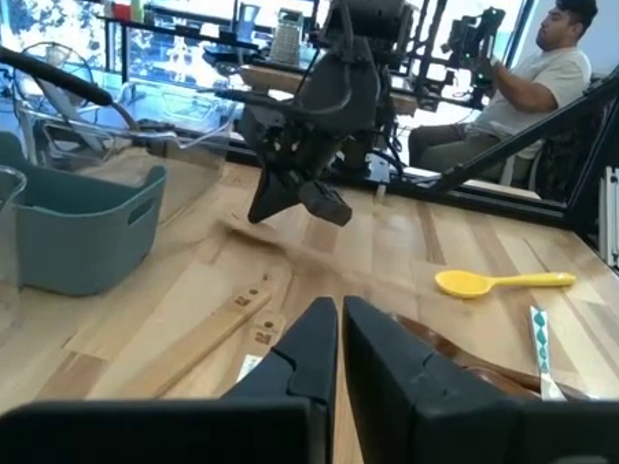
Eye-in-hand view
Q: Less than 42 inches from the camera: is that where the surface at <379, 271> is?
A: Yes
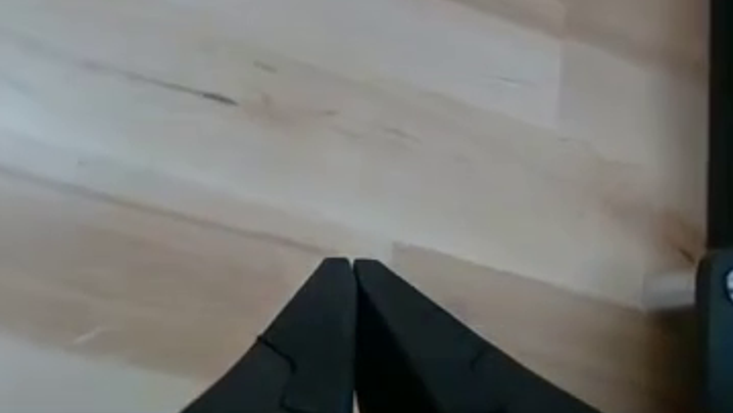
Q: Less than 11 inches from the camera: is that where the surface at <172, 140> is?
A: Yes
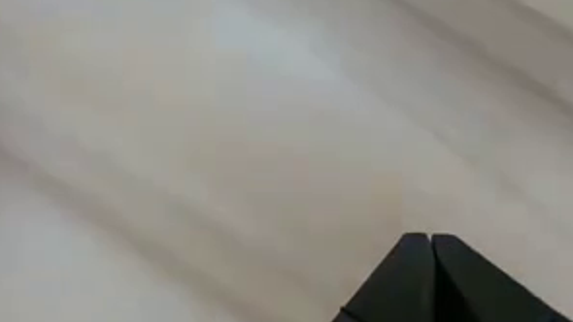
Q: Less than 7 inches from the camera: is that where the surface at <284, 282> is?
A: Yes
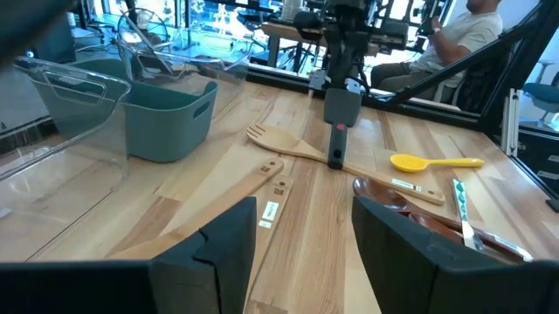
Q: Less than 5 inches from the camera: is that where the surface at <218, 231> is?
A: Yes
